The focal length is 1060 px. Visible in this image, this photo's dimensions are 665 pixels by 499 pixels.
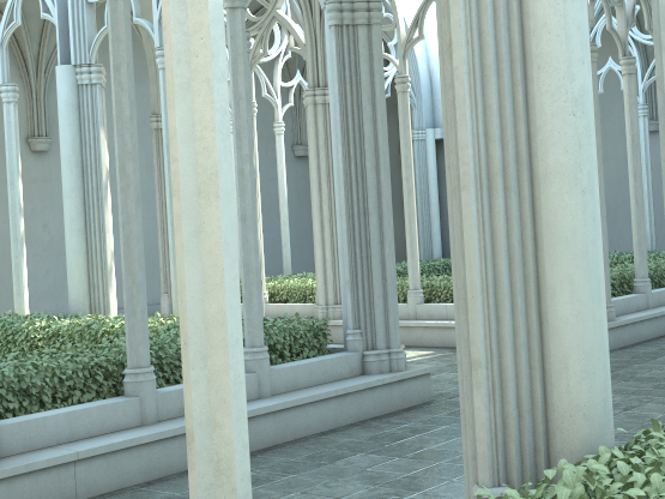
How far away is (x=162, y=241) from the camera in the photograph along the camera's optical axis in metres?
19.6

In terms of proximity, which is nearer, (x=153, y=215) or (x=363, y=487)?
(x=363, y=487)

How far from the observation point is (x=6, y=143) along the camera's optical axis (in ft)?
48.7

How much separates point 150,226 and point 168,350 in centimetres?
1575

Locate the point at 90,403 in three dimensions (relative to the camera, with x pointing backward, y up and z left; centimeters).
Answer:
(-829, -118, 185)

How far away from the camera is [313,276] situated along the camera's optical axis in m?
21.1

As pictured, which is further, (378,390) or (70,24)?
(70,24)

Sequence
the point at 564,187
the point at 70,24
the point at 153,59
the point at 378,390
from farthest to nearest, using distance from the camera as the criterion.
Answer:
1. the point at 153,59
2. the point at 70,24
3. the point at 378,390
4. the point at 564,187

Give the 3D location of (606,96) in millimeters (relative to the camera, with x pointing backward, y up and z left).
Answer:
(-27461, 4009, -7204)

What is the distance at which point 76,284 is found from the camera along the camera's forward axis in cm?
1355

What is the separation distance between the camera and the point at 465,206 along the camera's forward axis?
402 cm

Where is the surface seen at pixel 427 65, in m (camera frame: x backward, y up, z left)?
(-26.39, 4.61, -2.37)

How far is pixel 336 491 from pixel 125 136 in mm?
3244

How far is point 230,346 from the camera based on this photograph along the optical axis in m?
2.96

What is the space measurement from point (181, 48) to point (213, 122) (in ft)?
0.73

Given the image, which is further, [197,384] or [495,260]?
[495,260]

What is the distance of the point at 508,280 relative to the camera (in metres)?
4.02

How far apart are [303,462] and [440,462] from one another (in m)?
1.09

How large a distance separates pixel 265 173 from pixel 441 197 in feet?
15.3

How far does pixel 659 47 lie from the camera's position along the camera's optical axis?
18.0ft

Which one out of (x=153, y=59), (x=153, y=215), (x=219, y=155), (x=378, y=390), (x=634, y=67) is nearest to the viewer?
(x=219, y=155)

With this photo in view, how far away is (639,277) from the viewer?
1541cm

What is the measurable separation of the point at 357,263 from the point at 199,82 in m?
7.63
